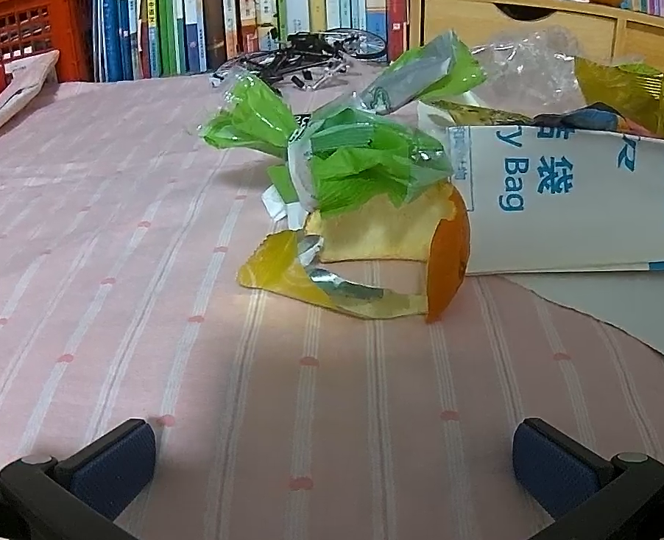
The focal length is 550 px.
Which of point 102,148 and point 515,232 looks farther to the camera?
point 102,148

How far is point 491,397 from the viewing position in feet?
0.543

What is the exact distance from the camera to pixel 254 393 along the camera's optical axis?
169 millimetres

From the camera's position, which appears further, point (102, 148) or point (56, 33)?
point (56, 33)

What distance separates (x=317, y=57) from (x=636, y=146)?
14.59 inches

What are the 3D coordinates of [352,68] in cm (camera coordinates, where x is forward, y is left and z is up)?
(50.9, -2.0, 19.6)

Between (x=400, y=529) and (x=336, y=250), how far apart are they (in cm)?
11.5

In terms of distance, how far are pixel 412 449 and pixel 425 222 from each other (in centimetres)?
8.2

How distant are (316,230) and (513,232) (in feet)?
0.263

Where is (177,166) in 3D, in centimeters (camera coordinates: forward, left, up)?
(32.4, 9.4, 6.4)

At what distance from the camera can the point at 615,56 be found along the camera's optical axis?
55.6cm

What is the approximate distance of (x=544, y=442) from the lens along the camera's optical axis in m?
0.123

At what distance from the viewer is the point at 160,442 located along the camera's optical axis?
0.500 feet

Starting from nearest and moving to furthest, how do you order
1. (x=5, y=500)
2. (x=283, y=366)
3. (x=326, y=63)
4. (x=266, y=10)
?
(x=5, y=500) < (x=283, y=366) < (x=326, y=63) < (x=266, y=10)

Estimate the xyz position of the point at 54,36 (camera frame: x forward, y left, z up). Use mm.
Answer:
(521, 310, 264)

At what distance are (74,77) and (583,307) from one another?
57.3cm

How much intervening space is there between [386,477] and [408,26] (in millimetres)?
539

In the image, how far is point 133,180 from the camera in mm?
311

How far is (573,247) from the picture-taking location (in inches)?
8.45

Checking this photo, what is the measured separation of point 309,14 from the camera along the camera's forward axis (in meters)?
0.598

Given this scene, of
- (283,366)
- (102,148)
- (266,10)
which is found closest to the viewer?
(283,366)

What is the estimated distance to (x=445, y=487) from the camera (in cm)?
13.9

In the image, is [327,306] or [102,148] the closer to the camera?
[327,306]
